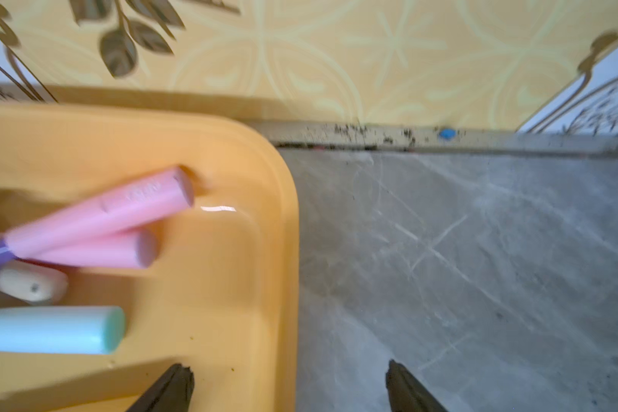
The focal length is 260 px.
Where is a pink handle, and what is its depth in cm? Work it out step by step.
Position in the image: (97, 222)
Endpoints: (8, 248), (191, 184)
Span in the image = sqrt((191 - 8)^2 + (248 - 184)^2) = 194 px
Real span ≈ 11.6 cm
Distance = focal length * real span / span in the image = 260 * 11.6 / 194 = 15.5 cm
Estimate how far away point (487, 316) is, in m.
0.181
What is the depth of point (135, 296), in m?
0.177
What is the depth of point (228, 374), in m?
0.164
